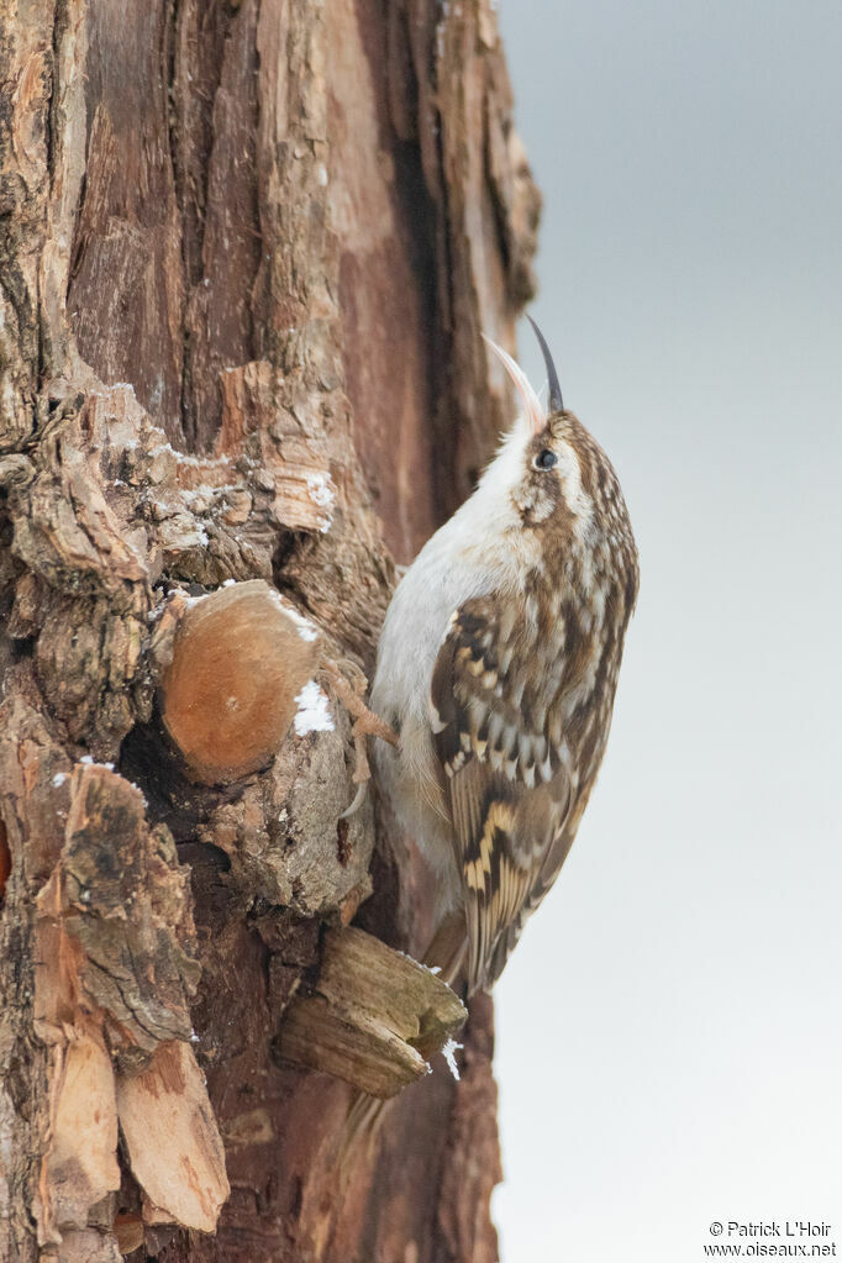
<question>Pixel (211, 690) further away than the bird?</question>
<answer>Nope</answer>
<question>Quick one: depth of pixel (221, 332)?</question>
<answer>27.1 centimeters</answer>
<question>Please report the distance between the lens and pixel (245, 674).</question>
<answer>23.7 centimeters</answer>
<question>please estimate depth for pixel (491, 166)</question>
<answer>31.4 centimeters</answer>
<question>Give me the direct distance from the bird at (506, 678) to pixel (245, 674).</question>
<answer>5.9 centimeters</answer>
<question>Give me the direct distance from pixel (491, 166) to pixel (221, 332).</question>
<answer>6.7 centimeters</answer>
